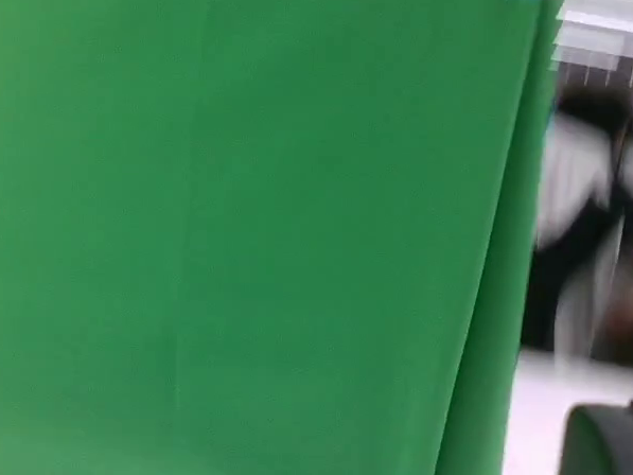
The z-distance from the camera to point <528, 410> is 43.2 in.
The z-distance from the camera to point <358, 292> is 23.3 in.
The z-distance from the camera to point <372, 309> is 23.4 in.
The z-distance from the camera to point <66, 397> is 23.7 in.
